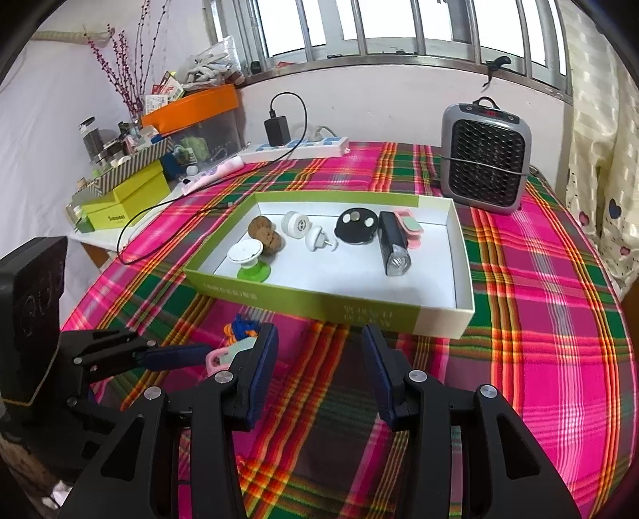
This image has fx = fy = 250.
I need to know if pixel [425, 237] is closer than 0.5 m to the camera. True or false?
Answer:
true
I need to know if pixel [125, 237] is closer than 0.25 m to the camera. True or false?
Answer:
false
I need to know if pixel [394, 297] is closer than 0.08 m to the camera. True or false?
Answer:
false
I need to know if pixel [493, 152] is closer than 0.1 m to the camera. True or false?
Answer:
false
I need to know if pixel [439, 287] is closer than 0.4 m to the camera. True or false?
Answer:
true
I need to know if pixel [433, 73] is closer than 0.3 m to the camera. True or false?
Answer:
false
